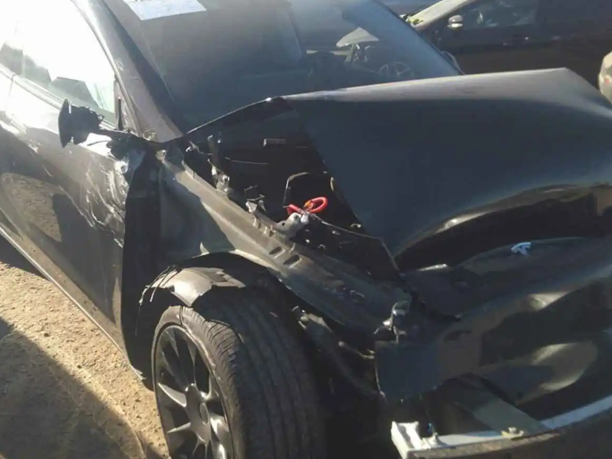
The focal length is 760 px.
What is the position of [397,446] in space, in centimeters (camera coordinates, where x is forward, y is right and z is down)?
(204, 24, 57)

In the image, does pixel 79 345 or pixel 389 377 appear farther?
pixel 79 345

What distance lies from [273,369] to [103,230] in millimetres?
1001

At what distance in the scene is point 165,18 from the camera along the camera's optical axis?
3.14 m

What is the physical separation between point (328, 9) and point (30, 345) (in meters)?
2.17

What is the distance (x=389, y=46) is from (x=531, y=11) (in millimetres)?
5200

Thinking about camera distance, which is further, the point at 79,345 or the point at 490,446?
the point at 79,345

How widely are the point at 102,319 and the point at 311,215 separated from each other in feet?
3.91

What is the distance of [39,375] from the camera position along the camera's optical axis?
342cm

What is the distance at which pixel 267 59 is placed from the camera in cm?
321

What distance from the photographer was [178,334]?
2505 mm

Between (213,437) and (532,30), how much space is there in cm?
690

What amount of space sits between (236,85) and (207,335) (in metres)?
1.16

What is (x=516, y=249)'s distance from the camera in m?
2.46

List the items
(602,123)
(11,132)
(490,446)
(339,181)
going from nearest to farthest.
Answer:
1. (490,446)
2. (339,181)
3. (602,123)
4. (11,132)

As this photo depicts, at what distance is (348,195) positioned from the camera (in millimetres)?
2292

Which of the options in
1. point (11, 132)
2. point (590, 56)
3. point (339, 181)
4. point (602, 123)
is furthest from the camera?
point (590, 56)

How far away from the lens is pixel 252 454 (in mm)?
2217

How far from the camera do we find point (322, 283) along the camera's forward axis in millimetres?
2195

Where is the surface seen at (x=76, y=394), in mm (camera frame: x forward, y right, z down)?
(3296, -1007, 724)

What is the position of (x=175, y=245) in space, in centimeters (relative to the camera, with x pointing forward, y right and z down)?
(269, -46, 6)

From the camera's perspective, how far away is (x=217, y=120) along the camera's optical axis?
2593 mm

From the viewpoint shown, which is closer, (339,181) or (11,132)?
(339,181)
